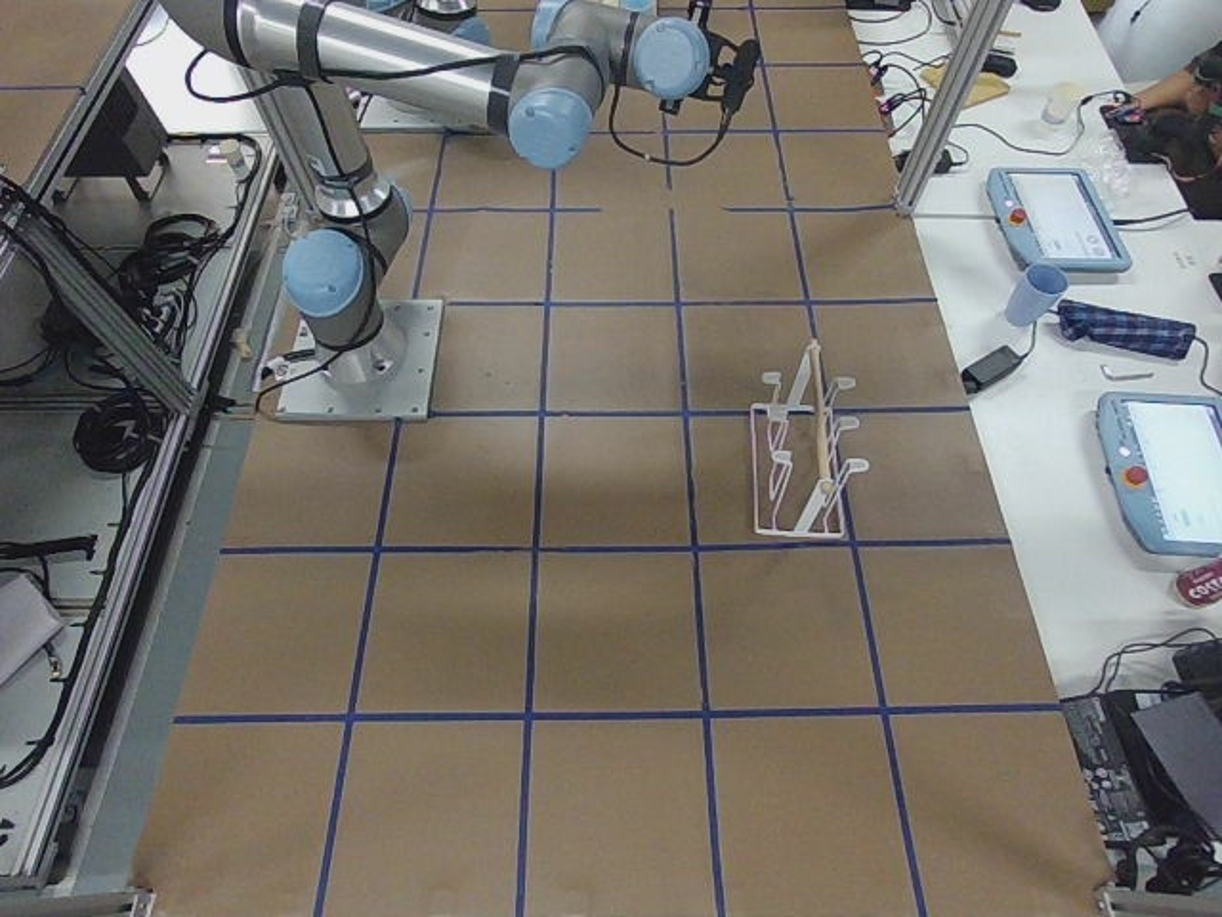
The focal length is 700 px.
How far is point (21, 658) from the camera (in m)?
1.593
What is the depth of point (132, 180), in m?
2.377
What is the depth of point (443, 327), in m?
1.267
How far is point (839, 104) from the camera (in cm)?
157.6
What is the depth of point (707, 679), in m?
0.967
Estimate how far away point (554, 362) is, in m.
1.230
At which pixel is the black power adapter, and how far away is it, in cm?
(991, 367), 128.8 cm
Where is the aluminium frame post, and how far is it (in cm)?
(970, 58), 113.0 cm
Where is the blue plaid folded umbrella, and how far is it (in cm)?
(1077, 319), 133.0 cm
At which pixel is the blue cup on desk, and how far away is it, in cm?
(1037, 291), 129.7 cm
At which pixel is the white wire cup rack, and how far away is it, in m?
(799, 474), 1.118 m
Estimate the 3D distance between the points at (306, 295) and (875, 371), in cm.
92.4
